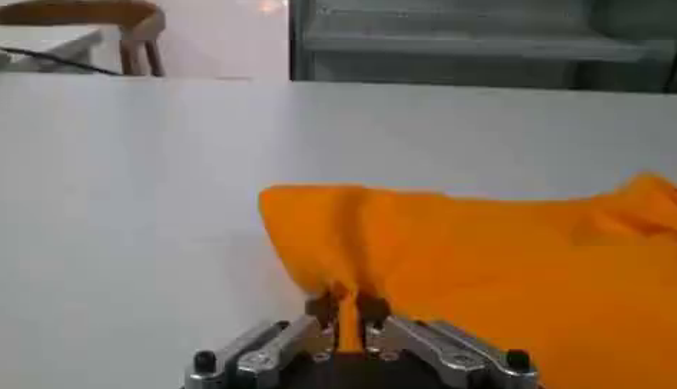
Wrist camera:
Estimate how far from the lens the orange cloth near (503, 283) is.
A. 9 inches
B. 13 inches
A

am i right that the surface at (633, 65) is further from camera than the surface at (228, 59)
A. Yes
B. No
B

Is distance camera to the surface at (209, 15) smaller than 200 inches?
A. No
B. Yes
B

Check if the surface at (374, 236) is closer to camera than the surface at (252, 153).
A. No
B. Yes
B

